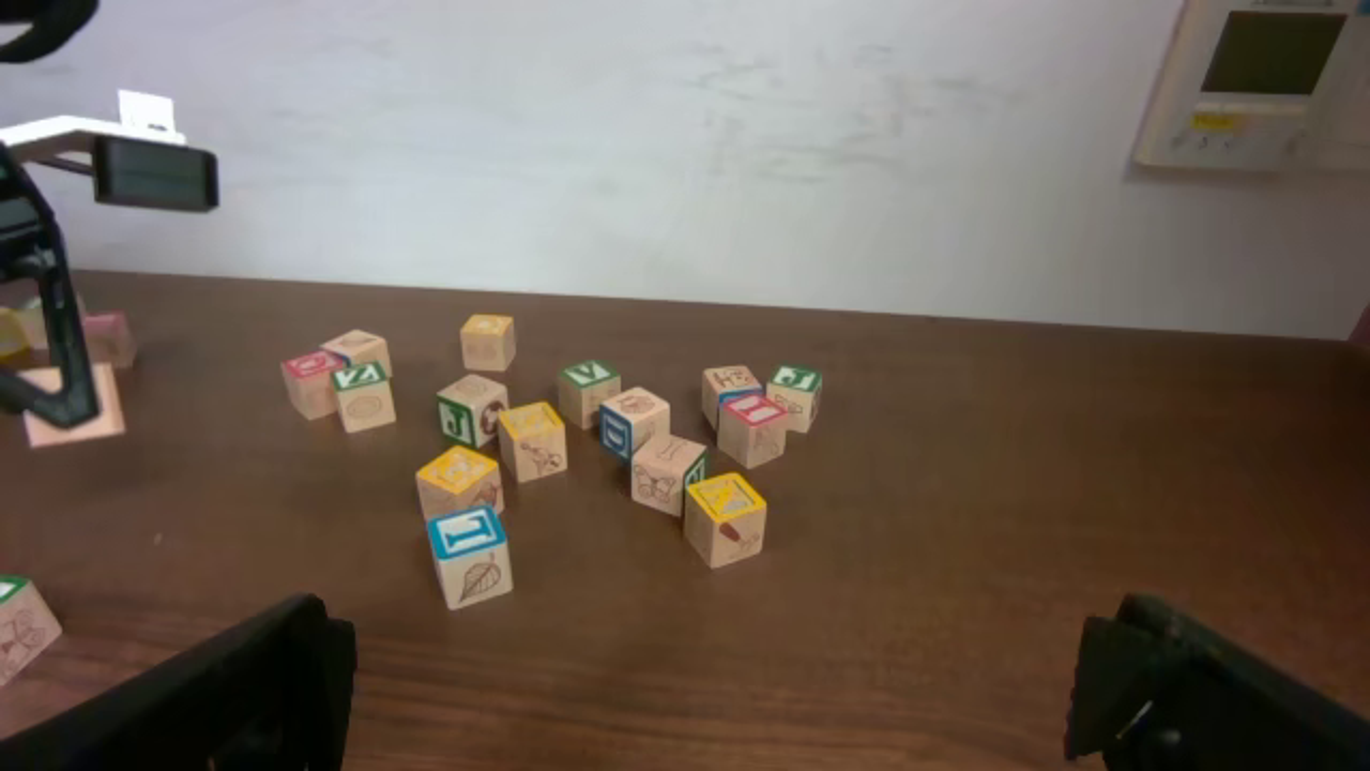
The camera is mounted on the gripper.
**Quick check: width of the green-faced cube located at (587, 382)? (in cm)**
3.6cm

